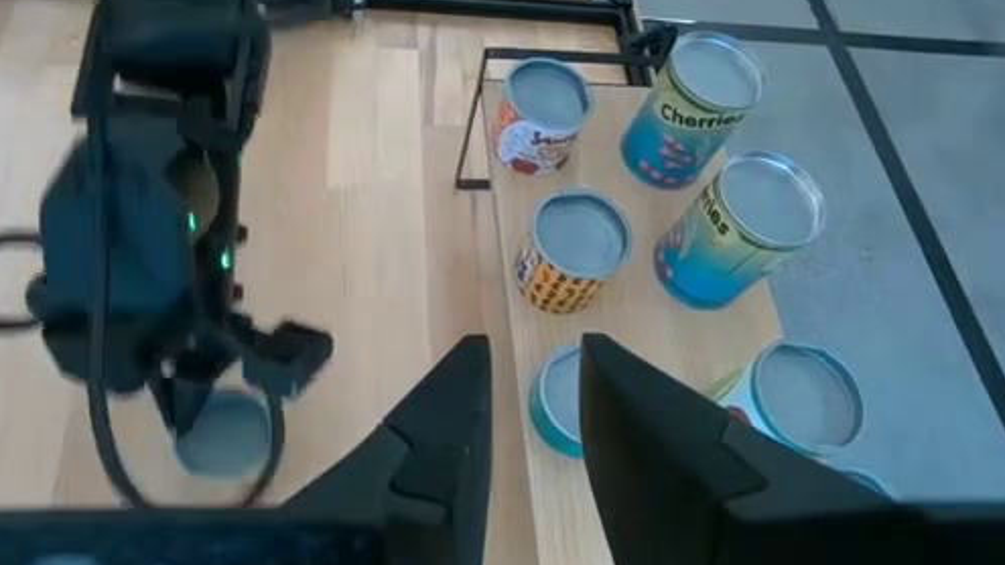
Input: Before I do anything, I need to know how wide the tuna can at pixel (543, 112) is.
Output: About 0.058 m.
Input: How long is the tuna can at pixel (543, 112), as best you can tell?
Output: 0.084 m, roughly.
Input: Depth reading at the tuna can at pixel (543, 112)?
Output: Maybe 0.460 m.
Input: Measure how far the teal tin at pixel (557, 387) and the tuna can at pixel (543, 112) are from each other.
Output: Just about 0.191 m.
